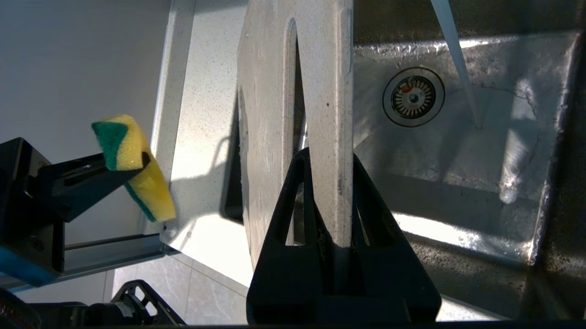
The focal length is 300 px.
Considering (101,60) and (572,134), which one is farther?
(101,60)

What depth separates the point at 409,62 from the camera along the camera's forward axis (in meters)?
0.576

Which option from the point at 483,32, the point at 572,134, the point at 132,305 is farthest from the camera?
the point at 132,305

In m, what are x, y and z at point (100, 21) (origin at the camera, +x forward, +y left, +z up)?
(0.512, 0.335, 0.252)

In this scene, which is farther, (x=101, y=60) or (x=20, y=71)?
(x=101, y=60)

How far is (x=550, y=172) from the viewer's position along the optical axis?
1.485 ft

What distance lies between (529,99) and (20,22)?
80.0cm

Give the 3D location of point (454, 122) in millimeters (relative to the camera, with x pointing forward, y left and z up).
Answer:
(529, -294, 77)

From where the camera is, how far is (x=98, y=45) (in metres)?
0.515

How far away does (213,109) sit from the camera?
0.572 metres

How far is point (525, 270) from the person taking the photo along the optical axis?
457 mm

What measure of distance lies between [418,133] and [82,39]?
0.619m

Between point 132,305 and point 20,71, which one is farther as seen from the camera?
point 132,305

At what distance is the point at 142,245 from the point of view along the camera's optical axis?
64.7cm

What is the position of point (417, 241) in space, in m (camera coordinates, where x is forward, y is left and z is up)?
(0.545, -0.233, -0.141)

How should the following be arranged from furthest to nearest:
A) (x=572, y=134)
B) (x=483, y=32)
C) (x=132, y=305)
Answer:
1. (x=132, y=305)
2. (x=483, y=32)
3. (x=572, y=134)

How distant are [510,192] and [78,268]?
79.3 cm

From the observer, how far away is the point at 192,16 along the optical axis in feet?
2.023

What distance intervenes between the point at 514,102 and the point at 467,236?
239 millimetres

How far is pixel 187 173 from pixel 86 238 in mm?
217

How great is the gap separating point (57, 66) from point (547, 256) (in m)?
0.820

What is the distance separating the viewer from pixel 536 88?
46.9 centimetres

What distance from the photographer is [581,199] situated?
0.362 m
